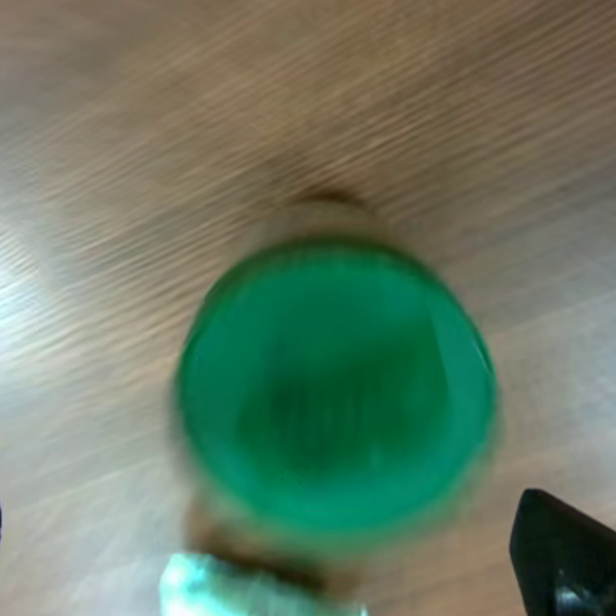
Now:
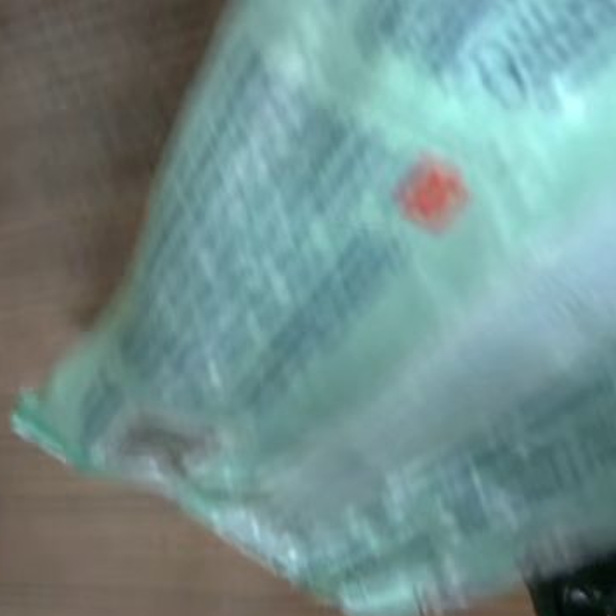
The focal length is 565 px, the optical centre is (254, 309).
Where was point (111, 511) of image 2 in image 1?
out of view
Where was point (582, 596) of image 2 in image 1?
on the gripper
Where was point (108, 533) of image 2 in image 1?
out of view
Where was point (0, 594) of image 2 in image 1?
out of view
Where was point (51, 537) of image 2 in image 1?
out of view
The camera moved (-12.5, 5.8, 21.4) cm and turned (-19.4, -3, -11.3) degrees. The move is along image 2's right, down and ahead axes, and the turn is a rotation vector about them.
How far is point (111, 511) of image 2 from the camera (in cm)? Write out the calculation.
In image 1: out of view, so can't triangulate
Depth: about 14.3 cm
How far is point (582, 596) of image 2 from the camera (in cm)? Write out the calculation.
In image 1: it moves with the camera, so can't triangulate
Depth: about 7.8 cm
